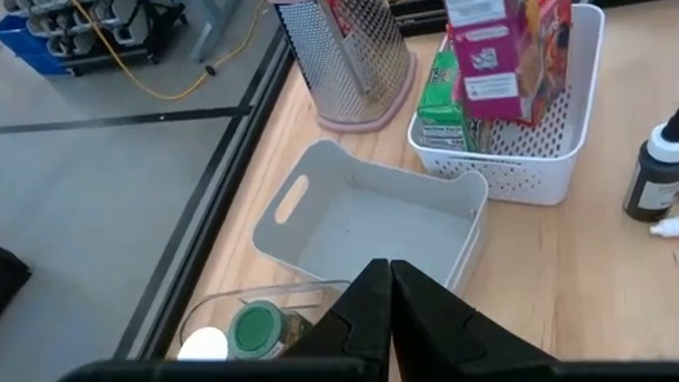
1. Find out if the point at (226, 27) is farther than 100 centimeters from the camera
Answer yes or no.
Yes
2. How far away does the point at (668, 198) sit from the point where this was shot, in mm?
319 millimeters
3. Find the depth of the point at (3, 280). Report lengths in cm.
200.0 centimeters
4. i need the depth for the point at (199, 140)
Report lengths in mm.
2218 millimeters
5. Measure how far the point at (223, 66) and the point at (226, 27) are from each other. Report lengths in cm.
43.3 centimeters
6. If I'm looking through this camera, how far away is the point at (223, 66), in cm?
256.0 centimeters
